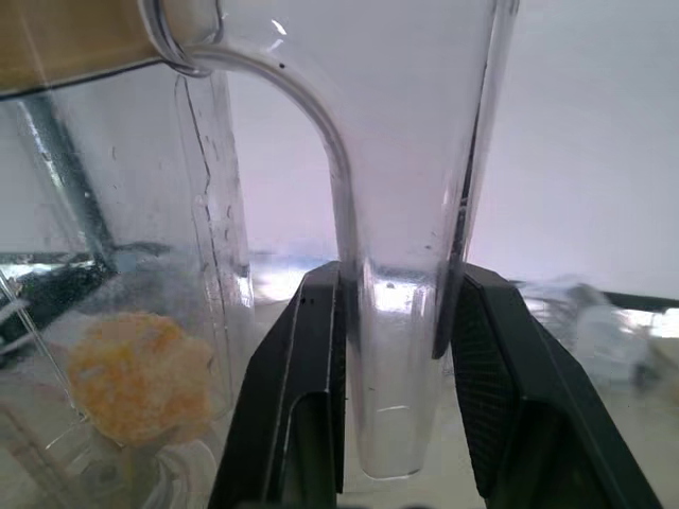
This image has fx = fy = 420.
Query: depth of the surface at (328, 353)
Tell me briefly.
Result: 65 mm, roughly.
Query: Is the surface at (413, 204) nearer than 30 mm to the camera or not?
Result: no
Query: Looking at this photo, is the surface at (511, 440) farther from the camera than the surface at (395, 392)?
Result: no
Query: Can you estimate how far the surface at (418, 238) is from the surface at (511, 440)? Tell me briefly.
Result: About 35 mm, straight-line.
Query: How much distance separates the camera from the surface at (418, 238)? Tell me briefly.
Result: 75 mm, roughly.
